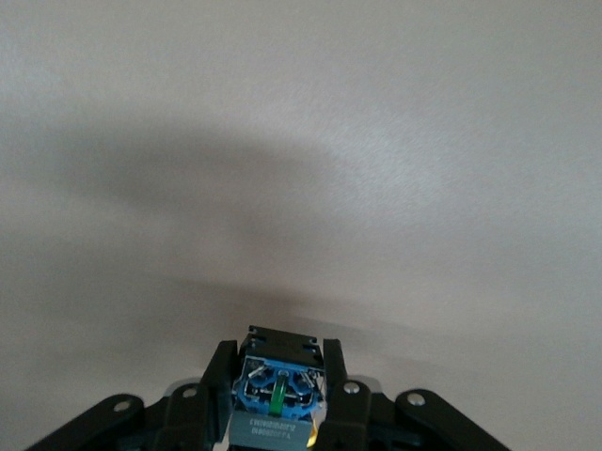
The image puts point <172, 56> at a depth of 16.4 cm.
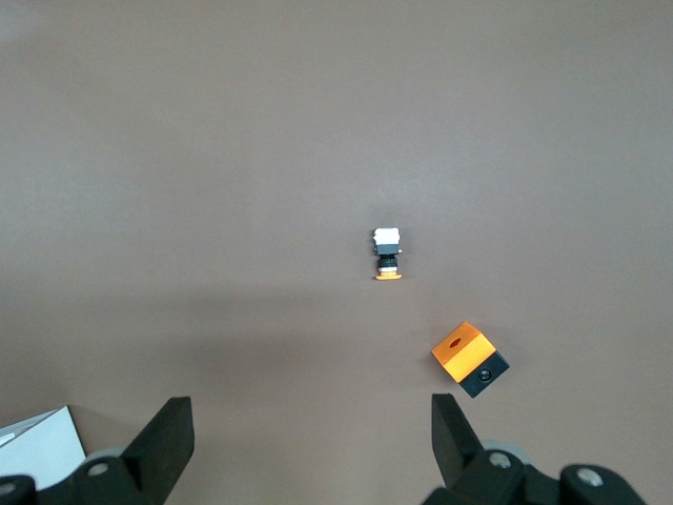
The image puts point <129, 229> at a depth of 62.8 cm.
